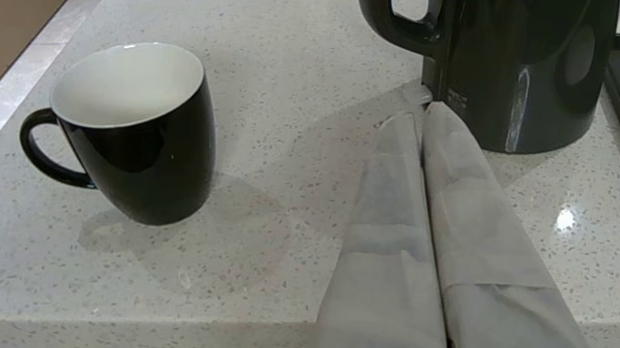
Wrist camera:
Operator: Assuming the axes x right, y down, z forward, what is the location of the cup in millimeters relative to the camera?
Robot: [-114, -11, 324]
